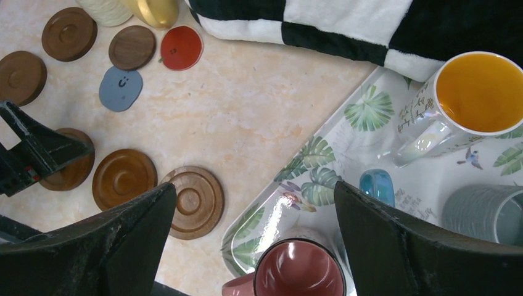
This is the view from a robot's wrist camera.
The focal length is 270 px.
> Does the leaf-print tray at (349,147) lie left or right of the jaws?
That's right.
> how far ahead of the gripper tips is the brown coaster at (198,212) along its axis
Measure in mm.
105 millimeters ahead.
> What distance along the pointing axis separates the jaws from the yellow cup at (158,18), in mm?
Estimated 371 millimeters.
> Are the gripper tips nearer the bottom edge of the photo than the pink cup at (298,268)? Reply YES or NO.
NO.
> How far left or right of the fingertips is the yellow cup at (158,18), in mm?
From here, 166 millimeters left.
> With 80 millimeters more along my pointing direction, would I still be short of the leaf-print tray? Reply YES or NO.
YES
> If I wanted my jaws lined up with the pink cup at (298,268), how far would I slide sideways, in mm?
41 millimeters right to line up with the pink cup at (298,268).
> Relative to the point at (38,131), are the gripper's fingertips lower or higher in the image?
The gripper's fingertips are lower in the image.
